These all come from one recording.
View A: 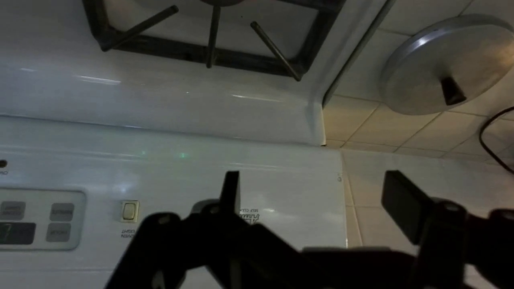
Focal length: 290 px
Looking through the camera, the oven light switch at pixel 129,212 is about twenty-nine centimetres away.
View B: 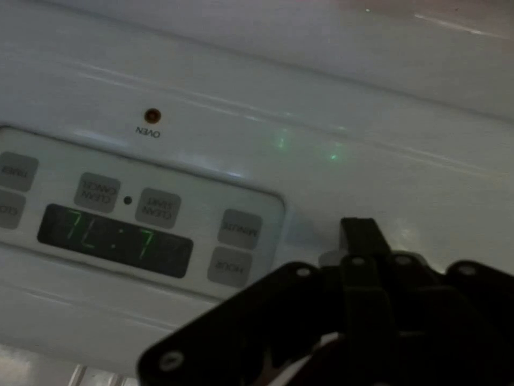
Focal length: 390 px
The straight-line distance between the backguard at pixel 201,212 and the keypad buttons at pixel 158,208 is two centimetres.
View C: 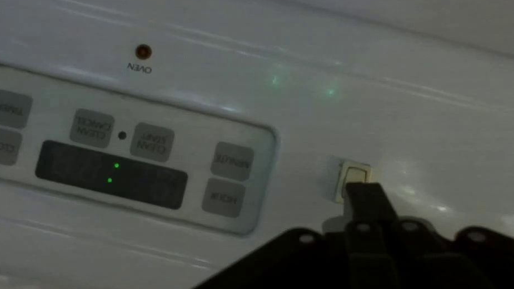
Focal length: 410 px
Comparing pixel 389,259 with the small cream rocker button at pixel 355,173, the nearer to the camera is pixel 389,259.
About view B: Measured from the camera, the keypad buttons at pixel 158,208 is nineteen centimetres away.
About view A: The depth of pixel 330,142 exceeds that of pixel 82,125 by twenty-four centimetres.
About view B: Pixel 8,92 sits twenty centimetres from the camera.
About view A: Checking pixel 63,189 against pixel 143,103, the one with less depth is pixel 63,189.
